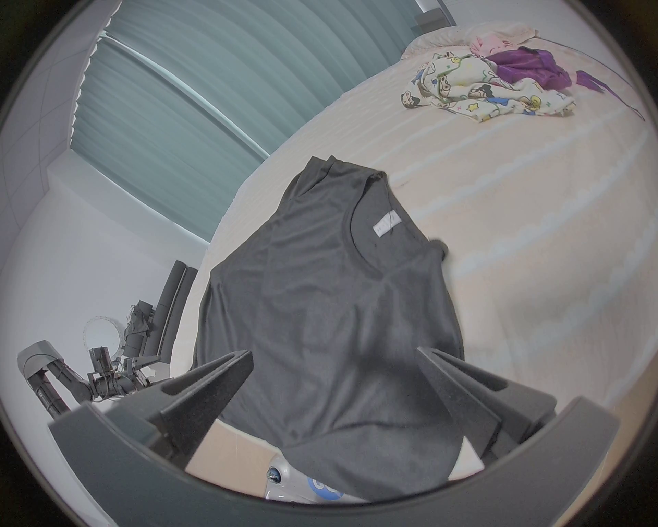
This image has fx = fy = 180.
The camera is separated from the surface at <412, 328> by 12.3 cm.
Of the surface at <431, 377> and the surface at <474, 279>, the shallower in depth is the surface at <431, 377>.
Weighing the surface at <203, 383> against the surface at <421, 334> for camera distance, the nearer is the surface at <203, 383>.
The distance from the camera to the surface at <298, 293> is 23.4 cm.
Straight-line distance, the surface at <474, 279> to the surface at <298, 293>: 19.7 cm.
